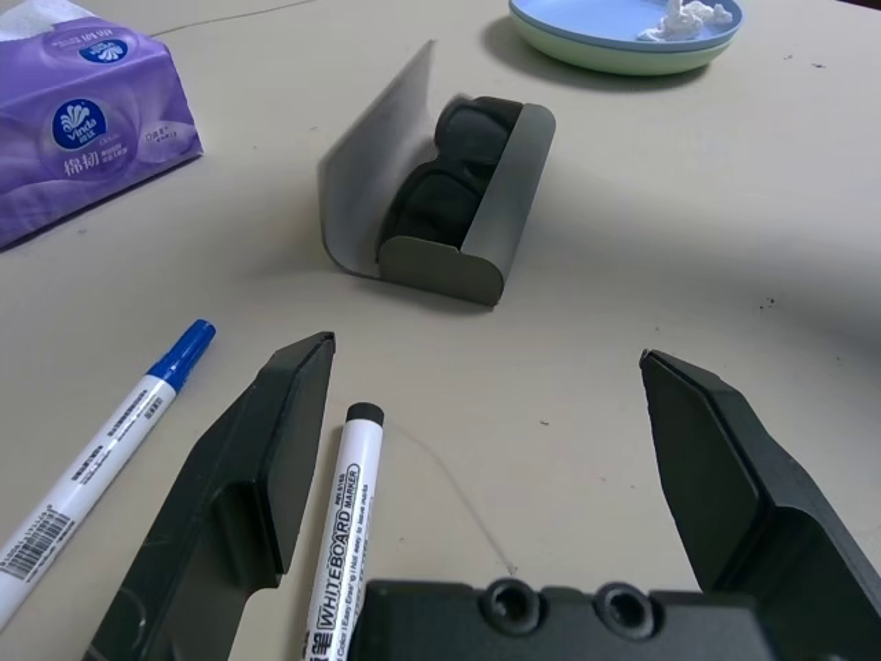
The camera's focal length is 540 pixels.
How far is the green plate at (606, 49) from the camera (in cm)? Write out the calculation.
Actual span ≈ 14.6 cm
Edge pixels: (525, 39), (708, 62)
Span in the image = √((708 - 525)² + (62 - 39)²) = 184 px
Distance from the camera = focal length · actual span / span in the image = 540 · 14.6 / 184 = 42.8 cm
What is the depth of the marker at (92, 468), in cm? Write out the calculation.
Actual span ≈ 1.3 cm
Edge pixels: (78, 457), (110, 481)
Span in the image = √((110 - 78)² + (481 - 457)²) = 40 px
Distance from the camera = focal length · actual span / span in the image = 540 · 1.3 / 40 = 17.6 cm
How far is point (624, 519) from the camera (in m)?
0.183
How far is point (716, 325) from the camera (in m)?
0.246
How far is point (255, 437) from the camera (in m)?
0.084
